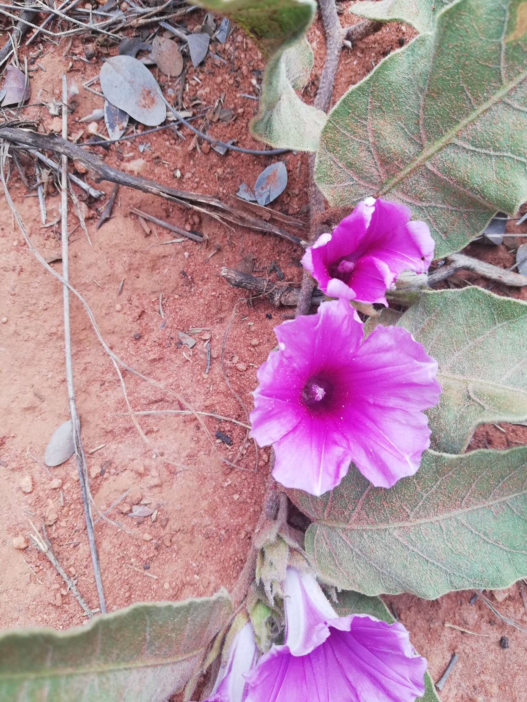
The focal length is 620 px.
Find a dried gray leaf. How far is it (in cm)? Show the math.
Position in the image: (133, 90)
Edges: (106, 60), (162, 121)
Span in the image = sqrt((162 - 106)^2 + (121 - 60)^2) = 83 px
Real span: about 3.8 cm
Depth = focal length * real span / span in the image = 620 * 3.8 / 83 = 28.4 cm
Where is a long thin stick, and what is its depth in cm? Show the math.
Position in the image: (69, 359)
Edges: (65, 77), (103, 612)
Span in the image = sqrt((103 - 65)^2 + (612 - 77)^2) = 536 px
Real span: about 23.7 cm
Depth = focal length * real span / span in the image = 620 * 23.7 / 536 = 27.4 cm
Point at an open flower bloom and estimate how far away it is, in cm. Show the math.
Position in the image: (343, 400)
Edges: (252, 428), (435, 373)
Span in the image = sqrt((435 - 252)^2 + (428 - 373)^2) = 191 px
Real span: about 6.7 cm
Depth = focal length * real span / span in the image = 620 * 6.7 / 191 = 21.7 cm
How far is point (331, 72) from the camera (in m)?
0.289
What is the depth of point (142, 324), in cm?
28.4
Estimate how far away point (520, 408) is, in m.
0.232
